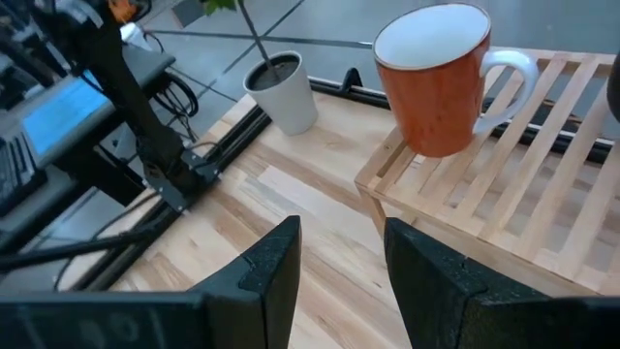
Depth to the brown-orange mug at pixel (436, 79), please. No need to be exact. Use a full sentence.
Seen from the camera, the brown-orange mug at pixel (436, 79) lies at a depth of 0.25 m.
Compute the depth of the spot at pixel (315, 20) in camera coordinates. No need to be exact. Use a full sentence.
The spot at pixel (315, 20) has a depth from the camera of 3.21 m.
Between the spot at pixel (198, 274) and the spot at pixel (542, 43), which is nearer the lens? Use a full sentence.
Out of the spot at pixel (542, 43) and the spot at pixel (198, 274), closest to the camera is the spot at pixel (198, 274).
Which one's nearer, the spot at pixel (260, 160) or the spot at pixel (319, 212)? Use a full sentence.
From the camera's viewpoint, the closer of the spot at pixel (260, 160) and the spot at pixel (319, 212) is the spot at pixel (319, 212).
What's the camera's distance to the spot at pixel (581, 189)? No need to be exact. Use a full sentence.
The distance between the camera and the spot at pixel (581, 189) comes out to 0.41 m.
